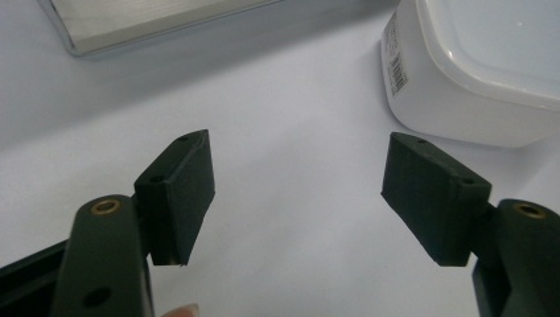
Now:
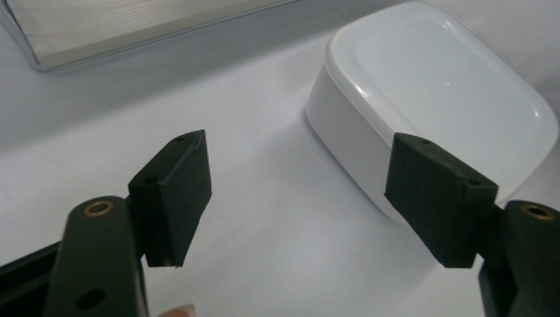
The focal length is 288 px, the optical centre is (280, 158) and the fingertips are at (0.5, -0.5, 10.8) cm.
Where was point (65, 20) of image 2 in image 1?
[99, 3]
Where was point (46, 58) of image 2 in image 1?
[82, 42]
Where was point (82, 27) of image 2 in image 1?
[116, 10]
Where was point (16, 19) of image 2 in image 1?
[52, 1]
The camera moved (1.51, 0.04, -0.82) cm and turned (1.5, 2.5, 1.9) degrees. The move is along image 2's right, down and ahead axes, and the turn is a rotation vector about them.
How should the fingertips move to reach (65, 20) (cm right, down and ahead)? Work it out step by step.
Same point in image 1: (99, 3)
Lens distortion: small
Without the rotation = (99, 3) rotated by (-1.5, -2.5, -1.9) degrees = (79, 15)
Parallax in x = 79 - 65 = 14 px
Pixels from centre = 79 - 280 = -201 px
Depth = (focal length * move right - pixels from centre * move ahead) / parallax = (288 * 1.51 - (-201) * (-0.82)) / 14 = (434.88 - 164.82) / 14 = 270.06 / 14 = 19.3 cm
Right of the camera: about -14.6 cm
Down from the camera: about -9.4 cm
From the fingertips = (right, down, depth) - fingertips = (-14.6, -9.4, 19.3) - (0.5, -0.5, 10.8) = (-15.1, -8.9, 8.5) cm
Would closing now pinch that exact spot? no
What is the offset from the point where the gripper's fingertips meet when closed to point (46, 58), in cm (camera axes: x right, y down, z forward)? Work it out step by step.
Same point in image 1: (82, 42)
Lens distortion: small
Without the rotation = (82, 42) rotated by (-1.5, -2.5, -1.9) degrees = (61, 54)
Parallax in x = 61 - 46 = 15 px
Pixels from centre = 61 - 280 = -219 px
Depth = (focal length * move right - pixels from centre * move ahead) / parallax = (288 * 1.51 - (-219) * (-0.82)) / 15 = (434.88 - 179.58) / 15 = 255.3 / 15 = 17.0 cm
Right of the camera: about -14.0 cm
Down from the camera: about -6.0 cm
From the fingertips = (right, down, depth) - fingertips = (-14.0, -6.0, 17.0) - (0.5, -0.5, 10.8) = (-14.5, -5.5, 6.2) cm
Would closing now pinch that exact spot? no
